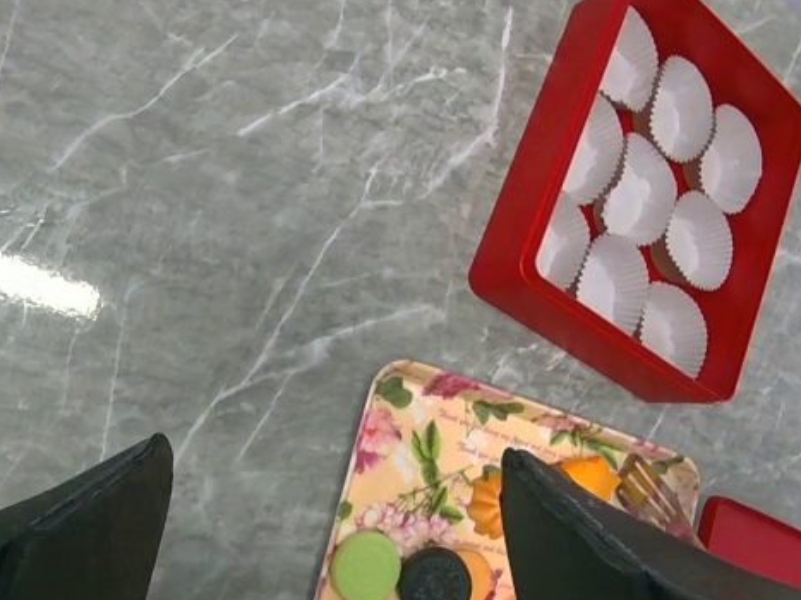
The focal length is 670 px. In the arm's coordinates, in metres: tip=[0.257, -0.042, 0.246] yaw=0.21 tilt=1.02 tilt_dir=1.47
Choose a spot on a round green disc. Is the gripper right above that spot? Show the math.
Round green disc: at (366, 564)
Where the gripper would land: (153, 434)
Gap right in the image ≈ 0.124 m
Gap up in the image ≈ -0.076 m
Image right, in the arm's axes = (cos(yaw), sin(yaw)) = (cos(0.21), sin(0.21)) = (0.978, 0.208)
Image up, in the arm's axes = (-sin(yaw), cos(yaw)) = (-0.208, 0.978)
Move = gap right × image right + gap up × image up = 0.124 × (0.978, 0.208) + (-0.076) × (-0.208, 0.978) = (0.137, -0.049) m
New position = tip + move = (0.257, -0.042) + (0.137, -0.049) = (0.394, -0.091) m
Distance to move = √(0.137² + (-0.049)²) = 0.145 m
Lined up (within 0.02 m)? 0.145 ≥ 0.02, so no
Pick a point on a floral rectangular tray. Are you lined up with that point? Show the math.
Floral rectangular tray: at (438, 427)
Where the gripper would land: (153, 434)
Gap right in the image ≈ 0.176 m
Gap up in the image ≈ 0.005 m
Image right, in the arm's axes = (cos(yaw), sin(yaw)) = (cos(0.21), sin(0.21)) = (0.978, 0.208)
Image up, in the arm's axes = (-sin(yaw), cos(yaw)) = (-0.208, 0.978)
Move = gap right × image right + gap up × image up = 0.176 × (0.978, 0.208) + 0.005 × (-0.208, 0.978) = (0.171, 0.041) m
New position = tip + move = (0.257, -0.042) + (0.171, 0.041) = (0.428, -0.001) m
Distance to move = √(0.171² + 0.041²) = 0.176 m
Lined up (within 0.02 m)? 0.176 ≥ 0.02, so no
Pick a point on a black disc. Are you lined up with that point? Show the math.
Black disc: at (434, 582)
Where the gripper would land: (153, 434)
Gap right in the image ≈ 0.164 m
Gap up in the image ≈ -0.087 m
Image right, in the arm's axes = (cos(yaw), sin(yaw)) = (cos(0.21), sin(0.21)) = (0.978, 0.208)
Image up, in the arm's axes = (-sin(yaw), cos(yaw)) = (-0.208, 0.978)
Move = gap right × image right + gap up × image up = 0.164 × (0.978, 0.208) + (-0.087) × (-0.208, 0.978) = (0.178, -0.051) m
New position = tip + move = (0.257, -0.042) + (0.178, -0.051) = (0.435, -0.093) m
Distance to move = √(0.178² + (-0.051)²) = 0.185 m
Lined up (within 0.02 m)? 0.185 ≥ 0.02, so no
